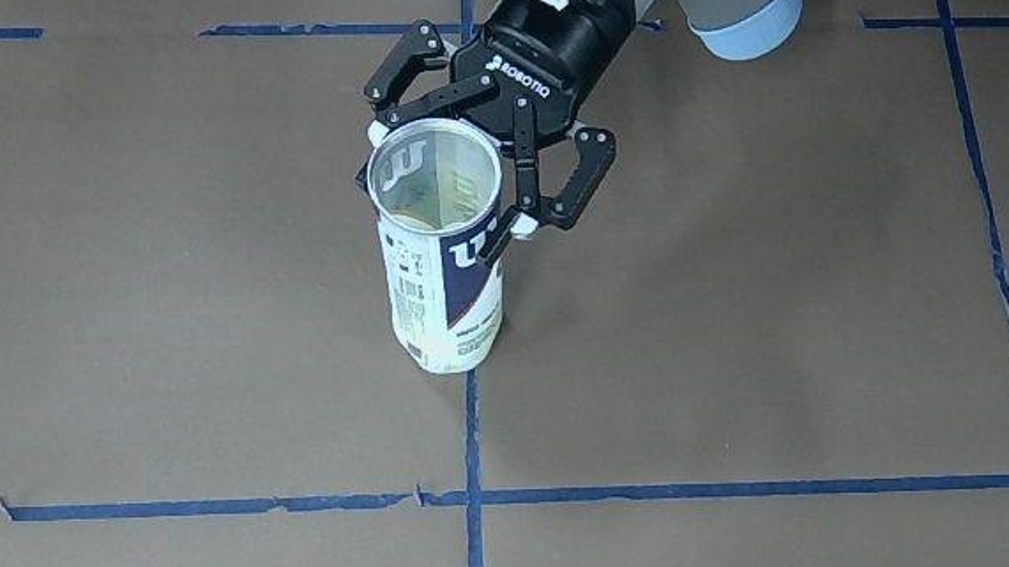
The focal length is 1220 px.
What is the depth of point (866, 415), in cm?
87.4
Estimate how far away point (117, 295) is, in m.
0.881
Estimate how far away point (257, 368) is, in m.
0.863
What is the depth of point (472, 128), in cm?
71.4
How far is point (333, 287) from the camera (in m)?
0.894
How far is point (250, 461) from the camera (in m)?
0.841
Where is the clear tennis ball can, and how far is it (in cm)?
(435, 182), 76.4 cm
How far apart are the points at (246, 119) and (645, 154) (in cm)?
31.4
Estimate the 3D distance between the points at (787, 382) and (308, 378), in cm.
34.3
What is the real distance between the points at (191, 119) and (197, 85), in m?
0.031
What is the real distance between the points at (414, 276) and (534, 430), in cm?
16.8
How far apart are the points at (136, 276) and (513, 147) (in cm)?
34.1
